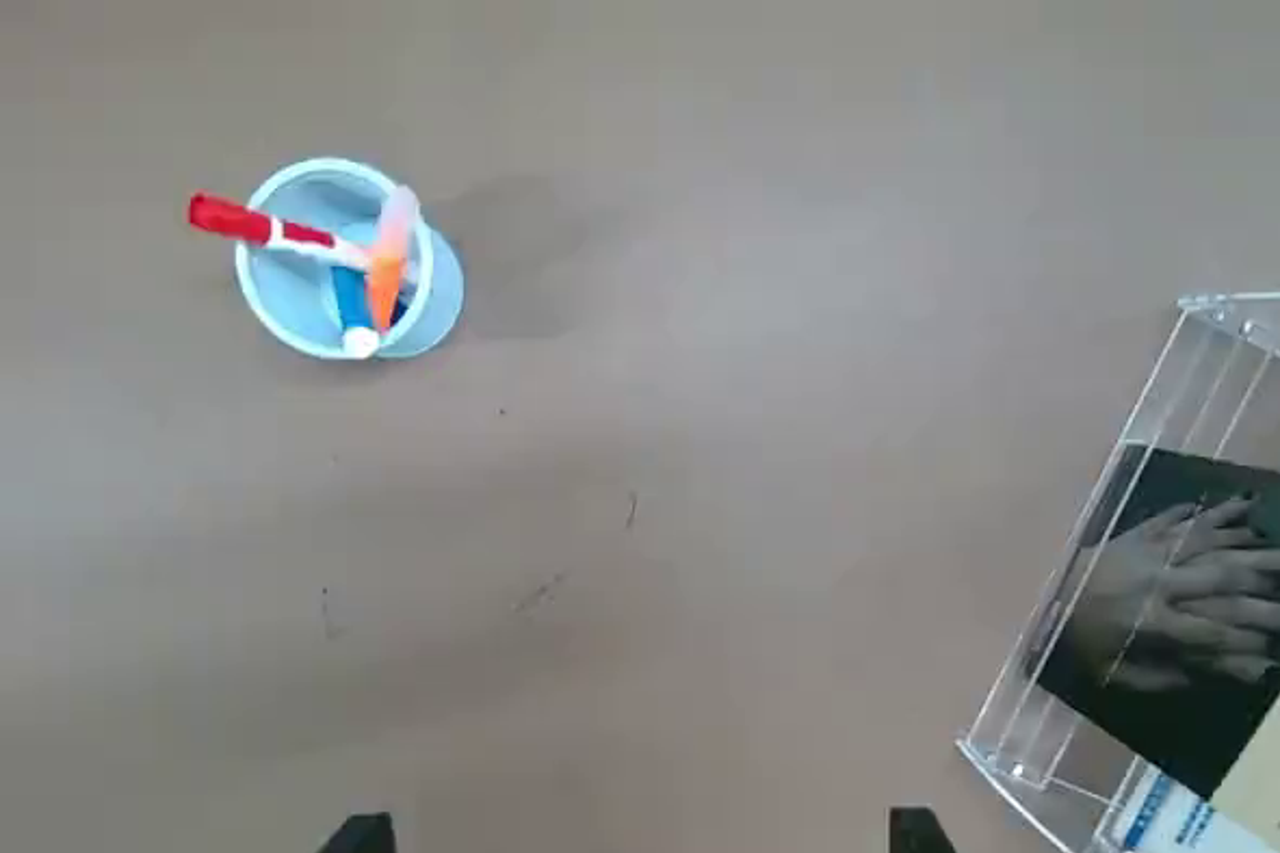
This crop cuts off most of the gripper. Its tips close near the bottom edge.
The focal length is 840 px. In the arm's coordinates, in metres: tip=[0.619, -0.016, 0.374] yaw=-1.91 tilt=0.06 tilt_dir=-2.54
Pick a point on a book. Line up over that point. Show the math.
Book: pixel (1203, 618)
Where the gripper would land: (656, 522)
Gap right in the image ≈ 0.283 m
Gap up in the image ≈ -0.039 m
Image right, in the arm's axes = (cos(yaw), sin(yaw)) = (cos(-1.91), sin(-1.91)) = (-0.333, -0.943)
Image up, in the arm's axes = (-sin(yaw), cos(yaw)) = (0.943, -0.333)
Move = gap right · image right + gap up · image up = 0.283 · (-0.333, -0.943) + (-0.039) · (0.943, -0.333) = (-0.131, -0.254) m
New position = tip + move = (0.619, -0.016) + (-0.131, -0.254) = (0.488, -0.270) m
Distance to move = √((-0.131)² + (-0.254)²) = 0.286 m
Lined up already (within 0.02 m)? 0.286 ≥ 0.02, so no
